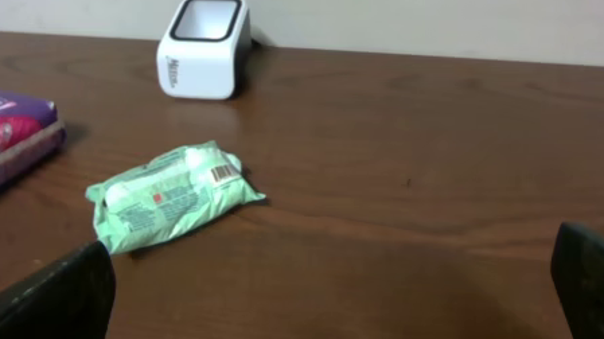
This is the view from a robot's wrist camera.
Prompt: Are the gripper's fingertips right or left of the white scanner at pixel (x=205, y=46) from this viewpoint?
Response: right

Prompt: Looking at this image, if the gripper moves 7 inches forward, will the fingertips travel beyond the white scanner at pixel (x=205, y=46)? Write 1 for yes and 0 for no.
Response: 0

